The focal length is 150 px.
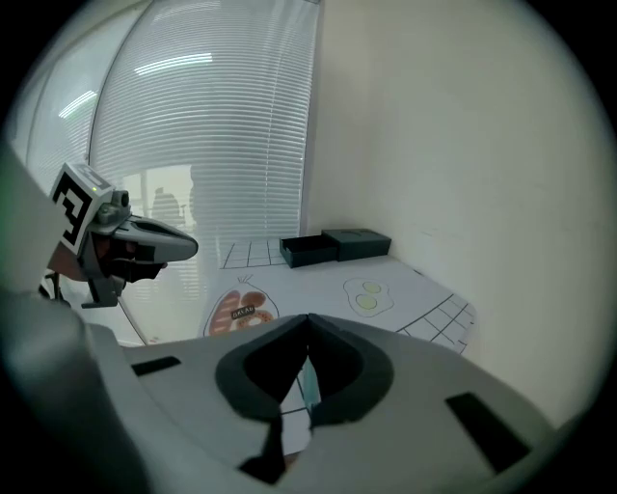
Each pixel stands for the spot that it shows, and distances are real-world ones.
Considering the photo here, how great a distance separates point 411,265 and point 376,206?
0.905 ft

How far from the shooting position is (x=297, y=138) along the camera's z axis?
0.526 m

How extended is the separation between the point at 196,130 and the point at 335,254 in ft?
2.306

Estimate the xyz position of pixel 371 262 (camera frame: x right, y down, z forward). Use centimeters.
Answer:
(20.9, 6.0, 45.8)

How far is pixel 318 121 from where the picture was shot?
19.51 inches

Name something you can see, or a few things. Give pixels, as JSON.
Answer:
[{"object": "knife", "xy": [308, 389]}]

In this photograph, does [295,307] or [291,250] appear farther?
[291,250]

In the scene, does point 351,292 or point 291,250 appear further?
point 291,250

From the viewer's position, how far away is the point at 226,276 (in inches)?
13.49

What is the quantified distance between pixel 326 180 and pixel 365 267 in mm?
398

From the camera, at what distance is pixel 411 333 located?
204 millimetres

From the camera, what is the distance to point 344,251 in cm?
44.8

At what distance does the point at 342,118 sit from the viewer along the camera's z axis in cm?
51.3

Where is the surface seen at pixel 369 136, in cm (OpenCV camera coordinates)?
(27.6, -49.1, 54.2)

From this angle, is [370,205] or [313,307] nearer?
[313,307]

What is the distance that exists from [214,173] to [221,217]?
0.591 ft

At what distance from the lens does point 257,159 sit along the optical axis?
51.5cm

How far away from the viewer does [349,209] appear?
0.675 m
